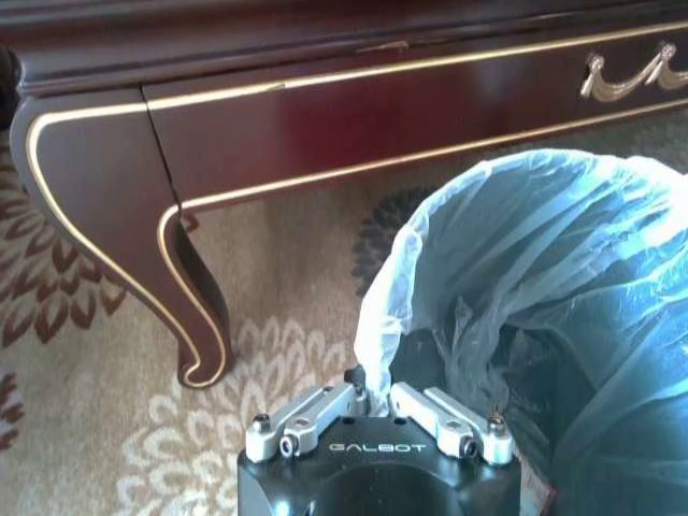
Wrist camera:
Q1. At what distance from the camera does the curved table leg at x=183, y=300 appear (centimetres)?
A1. 46.0 cm

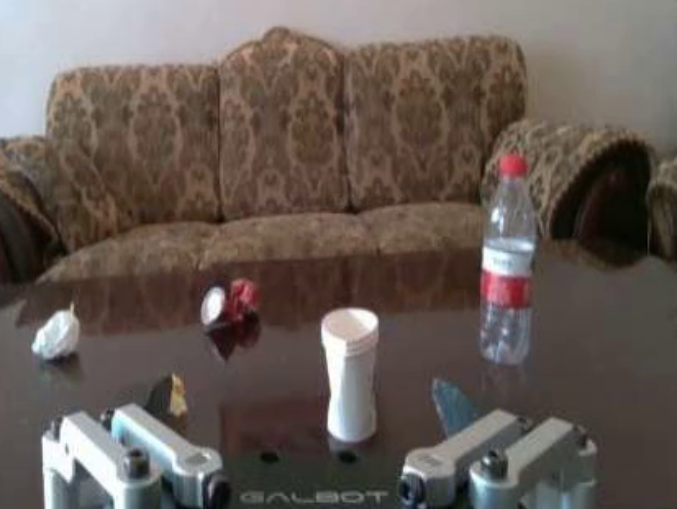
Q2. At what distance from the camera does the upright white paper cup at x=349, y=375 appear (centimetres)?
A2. 55.7 cm

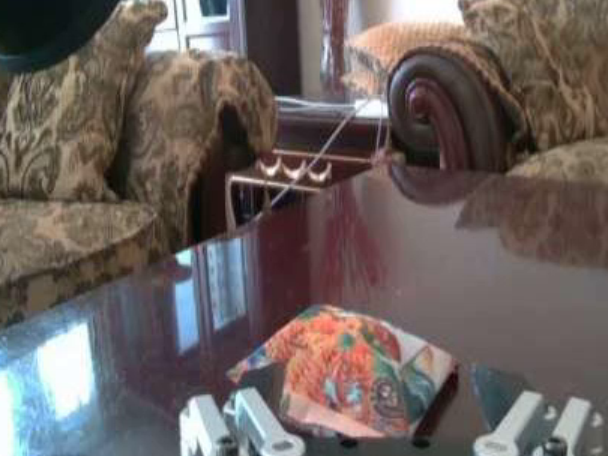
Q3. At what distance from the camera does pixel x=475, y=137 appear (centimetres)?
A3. 118.1 cm

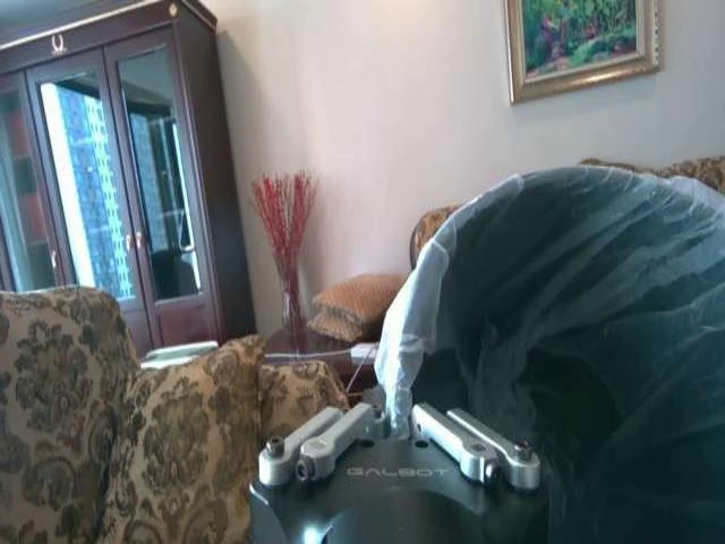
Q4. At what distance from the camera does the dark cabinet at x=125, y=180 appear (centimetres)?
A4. 209.6 cm

